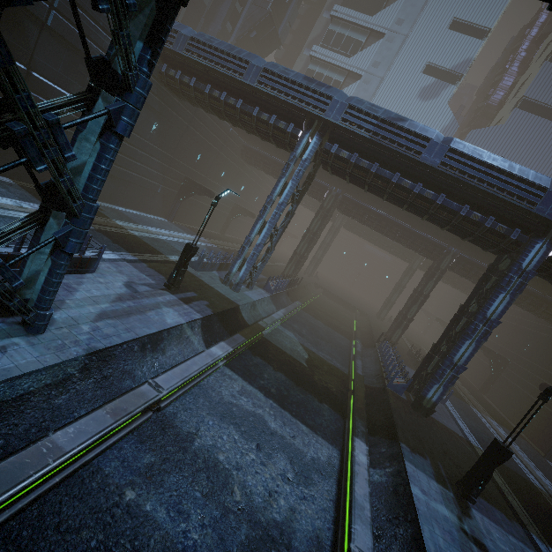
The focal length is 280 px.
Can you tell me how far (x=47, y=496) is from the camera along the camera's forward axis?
5325 millimetres

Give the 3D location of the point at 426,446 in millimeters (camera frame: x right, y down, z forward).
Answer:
(6834, 7755, 12845)

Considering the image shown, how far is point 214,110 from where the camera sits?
20334mm

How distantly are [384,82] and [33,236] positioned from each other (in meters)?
46.7

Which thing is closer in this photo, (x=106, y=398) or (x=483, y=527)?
(x=106, y=398)

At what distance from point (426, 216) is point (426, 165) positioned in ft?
9.77

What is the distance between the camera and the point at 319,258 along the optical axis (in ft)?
155

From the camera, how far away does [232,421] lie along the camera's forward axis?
9.60 meters

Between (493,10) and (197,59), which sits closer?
(197,59)

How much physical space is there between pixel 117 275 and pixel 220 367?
6.02 meters

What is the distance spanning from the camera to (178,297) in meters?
13.6

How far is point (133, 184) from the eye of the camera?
79.4 ft

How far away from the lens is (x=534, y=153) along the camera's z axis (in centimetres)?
3471

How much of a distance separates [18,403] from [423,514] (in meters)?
11.2

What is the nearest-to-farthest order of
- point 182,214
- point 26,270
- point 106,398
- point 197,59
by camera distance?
point 26,270 < point 106,398 < point 197,59 < point 182,214

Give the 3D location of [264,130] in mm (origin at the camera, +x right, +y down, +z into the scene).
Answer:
(-789, -9717, 18741)

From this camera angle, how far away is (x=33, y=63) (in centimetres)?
1477

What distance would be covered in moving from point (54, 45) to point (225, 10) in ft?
106

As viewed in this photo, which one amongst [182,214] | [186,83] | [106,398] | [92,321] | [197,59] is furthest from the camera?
[182,214]

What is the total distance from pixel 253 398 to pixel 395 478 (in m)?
5.86

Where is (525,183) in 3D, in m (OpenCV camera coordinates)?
(12.42, -4.59, 14.00)

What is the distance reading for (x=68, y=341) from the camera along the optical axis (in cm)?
752

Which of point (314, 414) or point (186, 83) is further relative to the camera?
point (186, 83)
